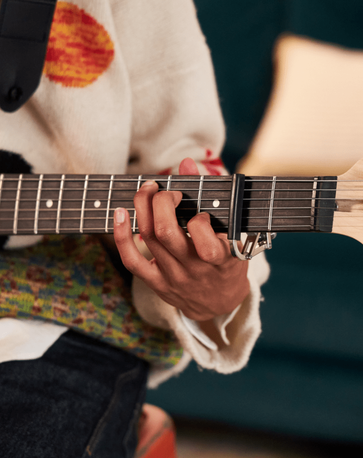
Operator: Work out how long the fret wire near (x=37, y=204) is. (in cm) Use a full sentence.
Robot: The longest measurement of the fret wire near (x=37, y=204) is around 4.9 cm.
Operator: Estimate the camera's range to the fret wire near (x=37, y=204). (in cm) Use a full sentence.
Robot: The estimated depth of the fret wire near (x=37, y=204) from the camera is 38.9 cm.
